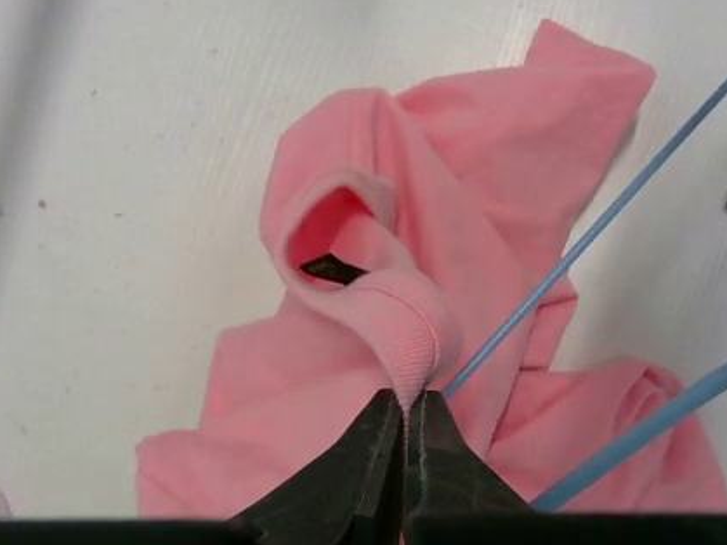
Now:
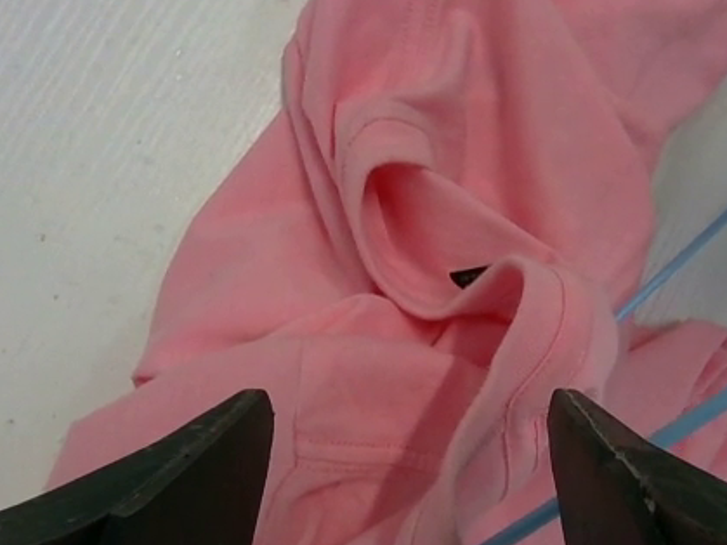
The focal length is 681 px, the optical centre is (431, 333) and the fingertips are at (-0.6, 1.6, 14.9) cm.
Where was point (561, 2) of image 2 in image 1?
[444, 150]
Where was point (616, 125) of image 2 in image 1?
[494, 234]
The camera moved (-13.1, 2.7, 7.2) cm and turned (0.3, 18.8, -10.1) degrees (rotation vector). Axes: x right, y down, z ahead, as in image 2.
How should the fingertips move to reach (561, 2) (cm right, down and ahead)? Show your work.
In image 1: (444, 150)
Lens distortion: small
Without the rotation = (444, 150) rotated by (-0.3, -18.8, 10.1) degrees = (249, 131)
Shift in x = 249 − 561 = -312 px
Pixels from centre = 249 − 431 = -182 px
Depth = (focal length × move right − pixels from centre × move ahead) ÷ shift = (681 × (-13.1) − (-182) × 7.2) ÷ (-312) = (-8921.1 − (-1310.4)) ÷ (-312) = -7610.7 ÷ (-312) = 24.4 cm
Right of the camera = (x − centre x) × depth ÷ focal length = (561 − 431) × 24.4 ÷ 681 = 4.7 cm
Down from the camera = (y − centre y) × depth ÷ focal length = (2 − 333) × 24.4 ÷ 681 = -11.9 cm
Offset = (right, down, depth) − fingertips = (4.7, -11.9, 24.4) − (-0.6, 1.6, 14.9) = (5.3, -13.5, 9.5) cm
Would the fingertips close on that exact spot? no
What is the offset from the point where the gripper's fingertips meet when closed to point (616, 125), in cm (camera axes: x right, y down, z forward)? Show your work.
In image 1: (494, 234)
Lens distortion: small
Without the rotation = (494, 234) rotated by (-0.3, -18.8, 10.1) degrees = (285, 228)
Shift in x = 285 − 616 = -331 px
Pixels from centre = 285 − 431 = -146 px
Depth = (focal length × move right − pixels from centre × move ahead) ÷ shift = (681 × (-13.1) − (-146) × 7.2) ÷ (-331) = (-8921.1 − (-1051.2)) ÷ (-331) = -7869.9 ÷ (-331) = 23.8 cm
Right of the camera = (x − centre x) × depth ÷ focal length = (616 − 431) × 23.8 ÷ 681 = 6.5 cm
Down from the camera = (y − centre y) × depth ÷ focal length = (125 − 333) × 23.8 ÷ 681 = -7.3 cm
Offset = (right, down, depth) − fingertips = (6.5, -7.3, 23.8) − (-0.6, 1.6, 14.9) = (7.1, -8.9, 8.9) cm
Would the fingertips close on that exact spot? no
